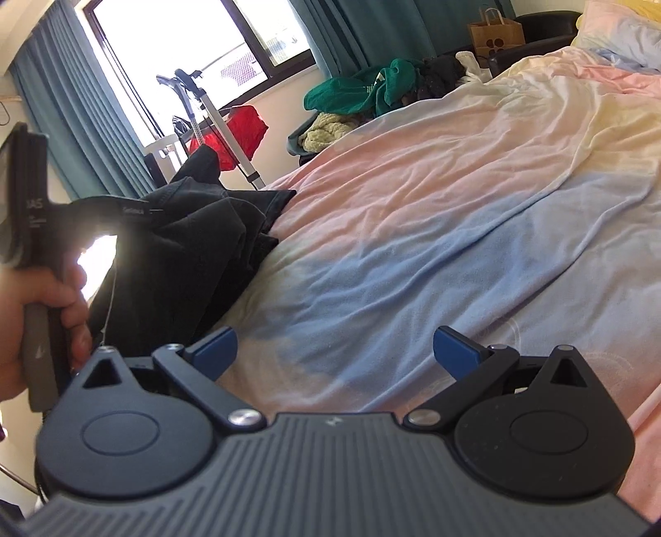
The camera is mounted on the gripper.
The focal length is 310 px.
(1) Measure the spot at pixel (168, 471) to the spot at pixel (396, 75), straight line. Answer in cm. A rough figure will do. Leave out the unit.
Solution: 134
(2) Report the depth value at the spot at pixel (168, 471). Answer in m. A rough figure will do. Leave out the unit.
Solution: 0.04
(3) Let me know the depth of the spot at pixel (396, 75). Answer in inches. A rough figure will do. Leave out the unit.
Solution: 43
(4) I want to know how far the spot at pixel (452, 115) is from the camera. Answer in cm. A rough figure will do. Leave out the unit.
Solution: 49
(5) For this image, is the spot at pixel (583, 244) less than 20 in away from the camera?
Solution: yes
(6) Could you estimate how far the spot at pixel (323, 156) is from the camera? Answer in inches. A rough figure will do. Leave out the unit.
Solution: 23
